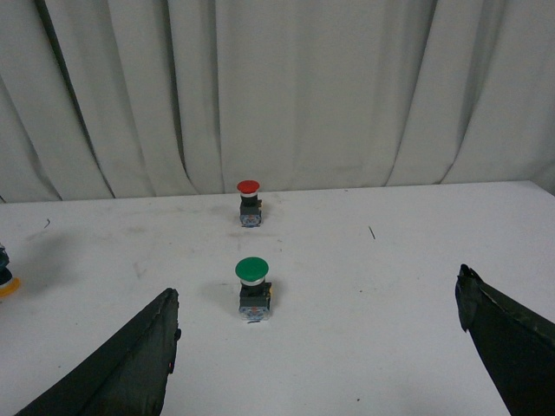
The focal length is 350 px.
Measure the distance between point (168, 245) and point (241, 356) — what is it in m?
0.25

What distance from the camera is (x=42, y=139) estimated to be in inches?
24.22

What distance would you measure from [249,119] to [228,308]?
33.2cm

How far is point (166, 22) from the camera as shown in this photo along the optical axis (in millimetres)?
522

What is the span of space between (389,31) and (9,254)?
70.7 cm

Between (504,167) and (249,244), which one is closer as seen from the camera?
(249,244)

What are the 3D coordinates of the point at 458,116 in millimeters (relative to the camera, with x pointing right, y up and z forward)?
(326, 173, 620)

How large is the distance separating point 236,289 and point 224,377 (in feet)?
0.43

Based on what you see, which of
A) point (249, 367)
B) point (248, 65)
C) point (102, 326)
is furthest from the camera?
point (248, 65)

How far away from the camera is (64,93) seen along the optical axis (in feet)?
1.87

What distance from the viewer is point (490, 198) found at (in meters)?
0.67

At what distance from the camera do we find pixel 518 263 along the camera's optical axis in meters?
0.50

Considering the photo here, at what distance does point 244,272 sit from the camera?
389 mm

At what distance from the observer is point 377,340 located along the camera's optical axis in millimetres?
396

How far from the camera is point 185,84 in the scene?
565 mm

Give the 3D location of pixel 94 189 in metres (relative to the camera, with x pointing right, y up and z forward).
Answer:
(-0.369, 0.046, 0.692)

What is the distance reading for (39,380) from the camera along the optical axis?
0.36 m

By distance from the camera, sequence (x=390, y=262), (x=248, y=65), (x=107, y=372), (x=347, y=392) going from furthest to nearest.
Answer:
1. (x=248, y=65)
2. (x=390, y=262)
3. (x=347, y=392)
4. (x=107, y=372)

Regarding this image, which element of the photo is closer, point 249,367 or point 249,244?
point 249,367

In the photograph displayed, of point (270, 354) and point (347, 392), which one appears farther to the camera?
point (270, 354)

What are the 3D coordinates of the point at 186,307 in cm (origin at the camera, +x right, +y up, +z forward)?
(-12.0, -12.4, 44.8)

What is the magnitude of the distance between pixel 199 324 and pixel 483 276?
0.39 meters

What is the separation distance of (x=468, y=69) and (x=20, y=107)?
0.76 metres
